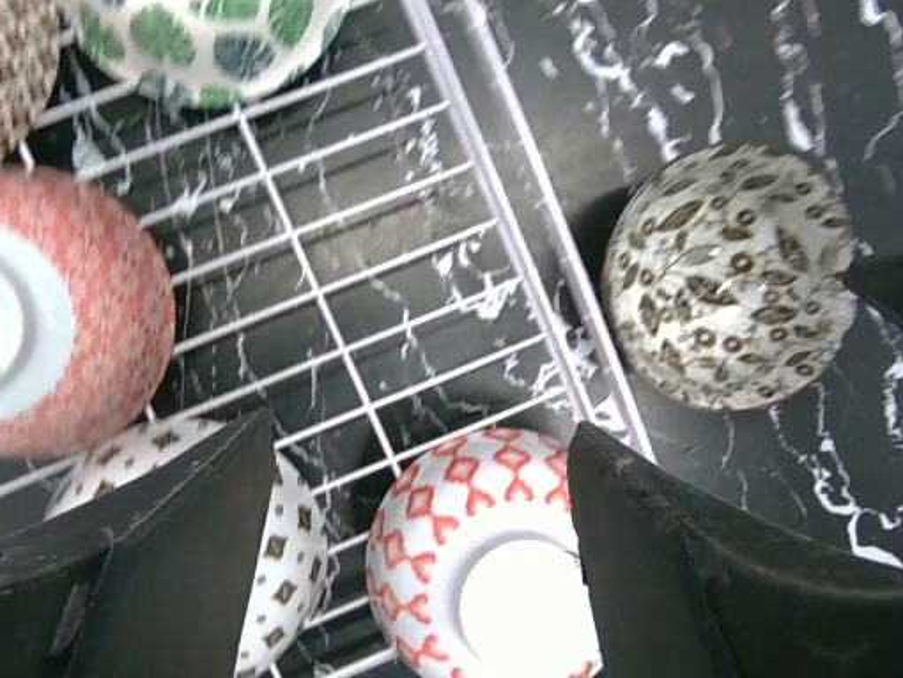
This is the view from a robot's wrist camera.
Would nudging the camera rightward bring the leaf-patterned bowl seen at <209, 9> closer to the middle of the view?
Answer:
No
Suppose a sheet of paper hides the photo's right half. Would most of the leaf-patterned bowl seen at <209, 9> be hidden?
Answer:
No
